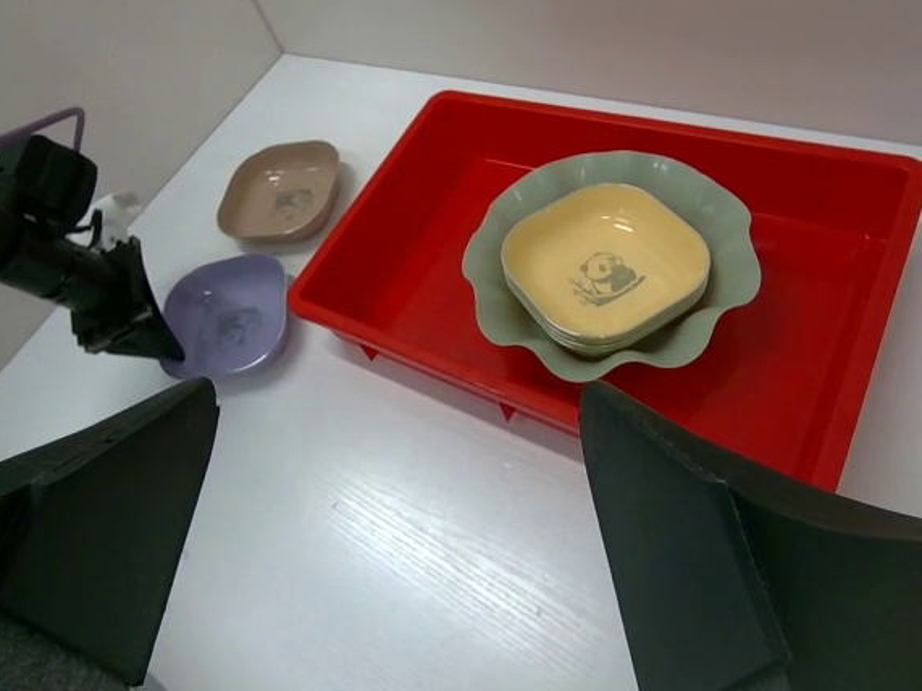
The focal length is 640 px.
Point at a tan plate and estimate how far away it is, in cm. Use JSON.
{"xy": [281, 194], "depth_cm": 76.2}
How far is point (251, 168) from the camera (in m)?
0.770
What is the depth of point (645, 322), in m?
0.466
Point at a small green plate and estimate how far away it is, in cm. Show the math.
Pixel: (690, 194)
Edges: (472, 286), (751, 240)
Size in the image = sqrt((751 - 472)^2 + (286 - 240)^2) = 283 px
Actual size ≈ 21.4 cm
Depth = focal length * actual size / size in the image = 640 * 21.4 / 283 = 48.4 cm
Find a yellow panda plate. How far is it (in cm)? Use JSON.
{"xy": [604, 263], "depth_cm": 54.1}
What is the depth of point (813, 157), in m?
0.487
